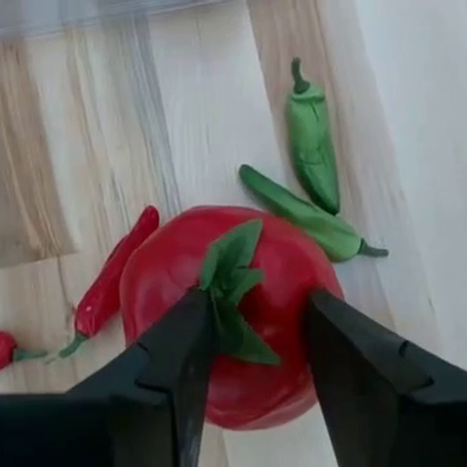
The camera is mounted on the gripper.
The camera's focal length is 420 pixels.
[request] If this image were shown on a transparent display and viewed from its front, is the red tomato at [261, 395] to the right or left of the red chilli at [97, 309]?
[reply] right
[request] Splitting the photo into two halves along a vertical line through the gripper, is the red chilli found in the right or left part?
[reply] left
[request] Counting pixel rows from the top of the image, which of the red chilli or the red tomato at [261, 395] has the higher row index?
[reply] the red tomato
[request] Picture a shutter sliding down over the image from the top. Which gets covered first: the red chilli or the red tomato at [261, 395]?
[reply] the red chilli
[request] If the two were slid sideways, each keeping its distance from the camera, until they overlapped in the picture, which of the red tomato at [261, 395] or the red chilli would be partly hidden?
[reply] the red chilli
